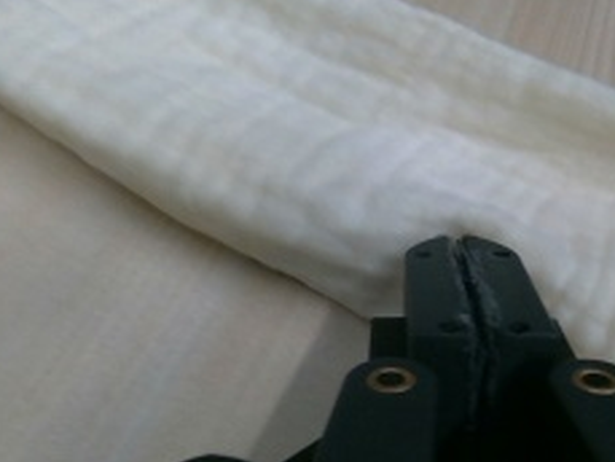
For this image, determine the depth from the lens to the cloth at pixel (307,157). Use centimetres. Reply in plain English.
From the viewpoint of this photo, the cloth at pixel (307,157) is 11.3 centimetres away.
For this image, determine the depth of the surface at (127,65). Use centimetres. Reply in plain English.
From the viewpoint of this photo, the surface at (127,65) is 12.6 centimetres away.
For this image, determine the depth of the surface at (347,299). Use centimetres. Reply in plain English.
From the viewpoint of this photo, the surface at (347,299) is 9.9 centimetres away.
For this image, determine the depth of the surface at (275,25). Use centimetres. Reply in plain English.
From the viewpoint of this photo, the surface at (275,25) is 14.7 centimetres away.
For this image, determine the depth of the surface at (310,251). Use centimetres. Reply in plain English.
From the viewpoint of this photo, the surface at (310,251) is 9.9 centimetres away.
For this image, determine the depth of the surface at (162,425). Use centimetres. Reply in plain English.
From the viewpoint of this photo, the surface at (162,425) is 10.5 centimetres away.
